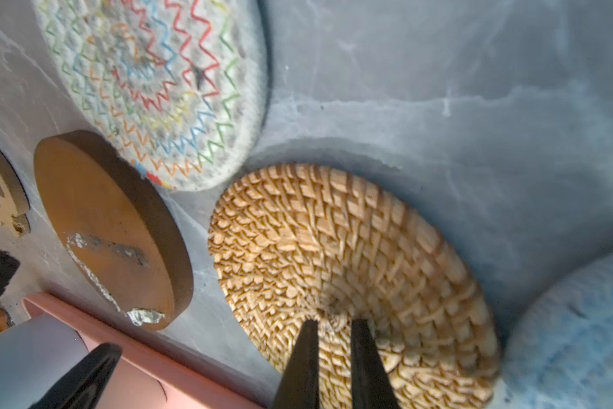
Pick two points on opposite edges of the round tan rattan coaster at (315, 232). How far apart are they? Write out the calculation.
True size: about 10.0 cm
Edges: (225, 191), (486, 405)
Size in the image = sqrt((486 - 225)^2 + (405 - 191)^2) = 338 px
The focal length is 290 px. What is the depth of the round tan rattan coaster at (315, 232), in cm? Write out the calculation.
Distance from the camera = focal length * true size / size in the image = 290 * 10.0 / 338 = 8.6 cm
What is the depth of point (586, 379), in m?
0.068
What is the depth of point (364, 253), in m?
0.083
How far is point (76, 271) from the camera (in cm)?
22.6
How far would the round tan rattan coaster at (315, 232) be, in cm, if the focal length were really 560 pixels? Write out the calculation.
Distance from the camera = focal length * true size / size in the image = 560 * 10.0 / 338 = 16.6 cm
